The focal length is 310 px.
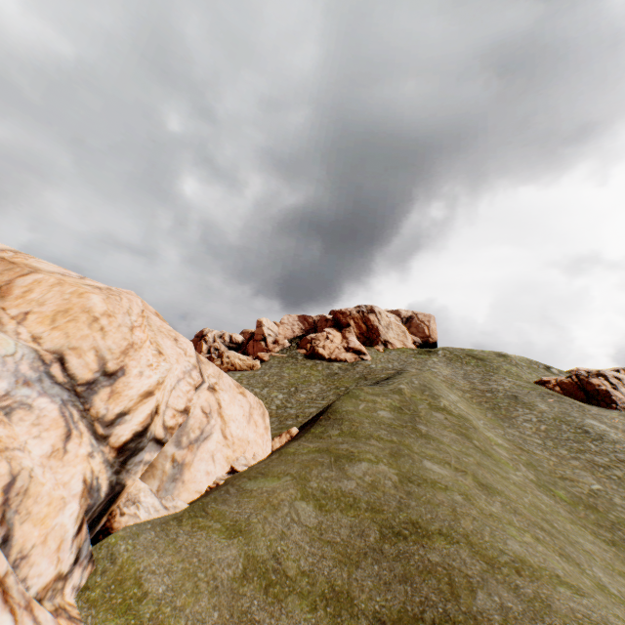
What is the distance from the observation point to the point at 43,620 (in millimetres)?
4738

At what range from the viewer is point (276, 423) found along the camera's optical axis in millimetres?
32281

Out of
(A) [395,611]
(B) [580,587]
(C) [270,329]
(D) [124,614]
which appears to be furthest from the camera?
(C) [270,329]

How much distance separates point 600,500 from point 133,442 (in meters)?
24.9

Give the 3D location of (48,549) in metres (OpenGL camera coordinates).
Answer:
(-5.31, -4.76, -6.28)

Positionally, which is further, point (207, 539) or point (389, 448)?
point (389, 448)

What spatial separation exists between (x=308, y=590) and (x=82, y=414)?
757 cm

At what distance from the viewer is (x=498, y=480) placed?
15969 mm

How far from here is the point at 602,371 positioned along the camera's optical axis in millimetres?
45938

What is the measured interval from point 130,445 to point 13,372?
3697 mm

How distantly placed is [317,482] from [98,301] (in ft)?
34.1

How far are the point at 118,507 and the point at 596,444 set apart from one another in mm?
34540

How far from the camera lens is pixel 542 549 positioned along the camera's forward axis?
10.4m

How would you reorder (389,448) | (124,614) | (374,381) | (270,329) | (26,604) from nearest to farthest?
1. (26,604)
2. (124,614)
3. (389,448)
4. (374,381)
5. (270,329)

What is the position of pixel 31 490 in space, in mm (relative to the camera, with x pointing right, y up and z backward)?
(-5475, -3475, -6094)

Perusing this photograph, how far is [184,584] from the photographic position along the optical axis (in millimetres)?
7828

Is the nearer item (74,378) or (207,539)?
(74,378)

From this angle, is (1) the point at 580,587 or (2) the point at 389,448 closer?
(1) the point at 580,587

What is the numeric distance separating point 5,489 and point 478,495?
15.3m

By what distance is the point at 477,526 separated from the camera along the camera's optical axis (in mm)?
10500

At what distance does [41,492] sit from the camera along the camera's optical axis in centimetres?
629

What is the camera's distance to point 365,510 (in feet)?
36.7

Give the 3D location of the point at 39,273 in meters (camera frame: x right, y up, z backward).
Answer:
(-7.80, 1.10, -8.93)
